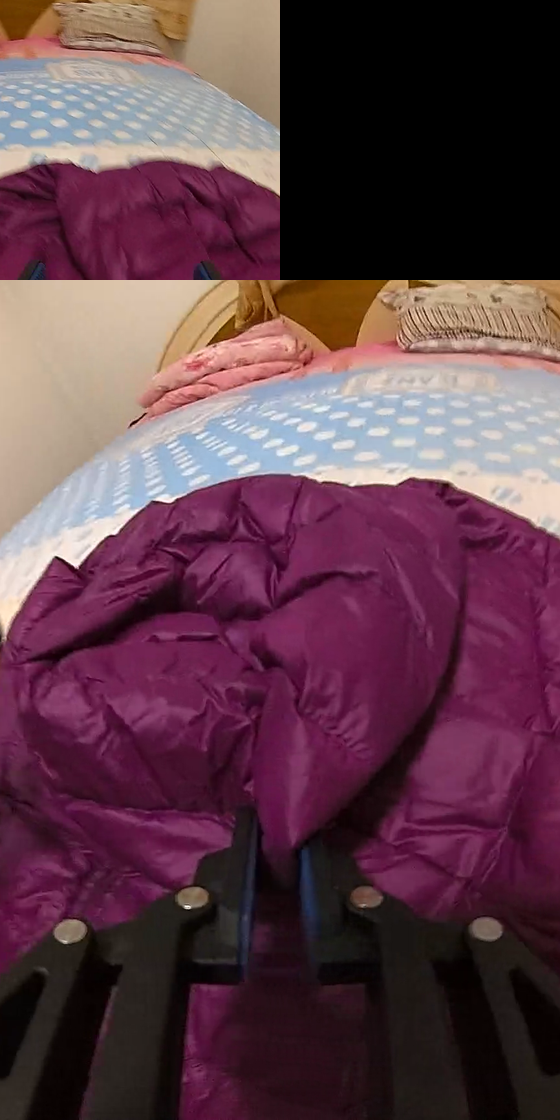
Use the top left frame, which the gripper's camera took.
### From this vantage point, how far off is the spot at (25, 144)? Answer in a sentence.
The spot at (25, 144) is at a depth of 40.4 centimeters.

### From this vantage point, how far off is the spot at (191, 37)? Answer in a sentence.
The spot at (191, 37) is at a depth of 185.1 centimeters.

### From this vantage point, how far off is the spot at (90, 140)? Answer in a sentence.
The spot at (90, 140) is at a depth of 45.2 centimeters.

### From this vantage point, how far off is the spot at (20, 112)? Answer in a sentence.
The spot at (20, 112) is at a depth of 51.0 centimeters.

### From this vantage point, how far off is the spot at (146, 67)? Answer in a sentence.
The spot at (146, 67) is at a depth of 112.0 centimeters.

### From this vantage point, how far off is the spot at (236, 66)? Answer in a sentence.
The spot at (236, 66) is at a depth of 201.5 centimeters.

